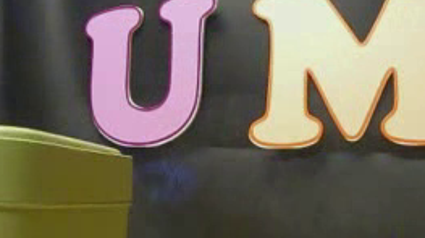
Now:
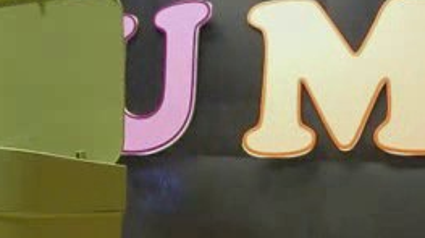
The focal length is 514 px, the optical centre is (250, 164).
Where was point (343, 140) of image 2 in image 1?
[350, 130]
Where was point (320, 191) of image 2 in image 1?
[328, 182]
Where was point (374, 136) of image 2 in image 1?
[381, 127]
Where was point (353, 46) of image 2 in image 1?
[359, 36]
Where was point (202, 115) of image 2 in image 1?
[209, 106]
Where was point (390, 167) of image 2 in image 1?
[397, 157]
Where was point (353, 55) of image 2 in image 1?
[359, 46]
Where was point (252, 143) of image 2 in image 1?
[259, 134]
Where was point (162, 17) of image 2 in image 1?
[167, 8]
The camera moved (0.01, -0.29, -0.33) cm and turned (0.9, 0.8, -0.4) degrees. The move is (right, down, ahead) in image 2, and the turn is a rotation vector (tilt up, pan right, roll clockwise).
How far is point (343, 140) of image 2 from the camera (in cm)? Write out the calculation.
Match in image 1: (350, 130)
Lens distortion: too large to triangulate
Depth ≈ 78.9 cm
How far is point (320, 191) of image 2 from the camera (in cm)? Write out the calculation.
Match in image 1: (328, 182)
Lens distortion: too large to triangulate
Depth ≈ 78.3 cm
